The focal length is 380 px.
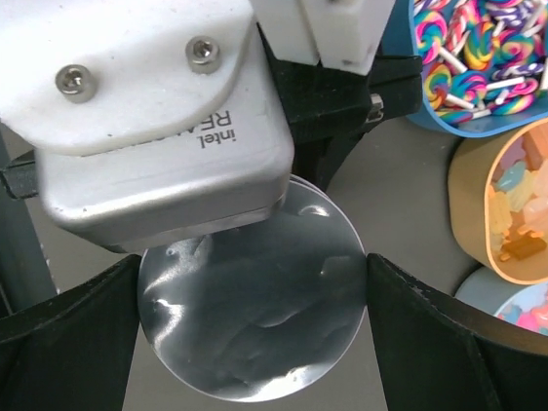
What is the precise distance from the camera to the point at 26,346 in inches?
2.48

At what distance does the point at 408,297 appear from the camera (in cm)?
9.8

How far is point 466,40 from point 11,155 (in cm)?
25.3

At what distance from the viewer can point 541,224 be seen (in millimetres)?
262

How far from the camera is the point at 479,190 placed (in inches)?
8.56

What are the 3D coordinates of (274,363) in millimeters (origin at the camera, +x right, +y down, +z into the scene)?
(0, 56, 134)

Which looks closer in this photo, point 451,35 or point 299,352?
point 299,352

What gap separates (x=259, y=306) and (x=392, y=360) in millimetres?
61

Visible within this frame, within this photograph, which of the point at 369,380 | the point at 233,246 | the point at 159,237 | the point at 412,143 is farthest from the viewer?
the point at 412,143

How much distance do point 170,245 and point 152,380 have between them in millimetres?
42

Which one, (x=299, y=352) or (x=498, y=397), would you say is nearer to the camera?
(x=498, y=397)

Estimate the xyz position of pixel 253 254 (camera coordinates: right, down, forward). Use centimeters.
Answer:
(-0.7, 1.7, 13.2)

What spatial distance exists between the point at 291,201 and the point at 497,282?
7.48 inches

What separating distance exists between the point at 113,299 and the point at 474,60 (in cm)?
21.2

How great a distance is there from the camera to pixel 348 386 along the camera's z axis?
0.372 feet

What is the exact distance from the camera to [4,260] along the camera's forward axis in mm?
229

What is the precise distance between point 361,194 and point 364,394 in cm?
16.0

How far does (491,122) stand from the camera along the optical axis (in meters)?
0.214

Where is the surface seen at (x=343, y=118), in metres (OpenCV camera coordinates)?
(0.012, -0.014, 0.064)

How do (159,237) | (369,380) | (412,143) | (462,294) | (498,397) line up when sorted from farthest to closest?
(462,294), (412,143), (369,380), (159,237), (498,397)

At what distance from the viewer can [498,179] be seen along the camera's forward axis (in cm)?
24.0

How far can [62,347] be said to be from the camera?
62 millimetres

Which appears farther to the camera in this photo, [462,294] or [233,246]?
[462,294]
